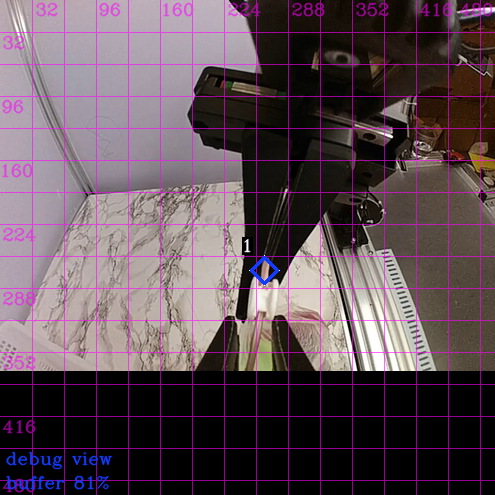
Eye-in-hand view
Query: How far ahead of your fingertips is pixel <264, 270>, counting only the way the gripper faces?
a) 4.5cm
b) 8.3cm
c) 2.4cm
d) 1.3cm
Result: d
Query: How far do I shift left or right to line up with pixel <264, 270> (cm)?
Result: Right 0.4cm.
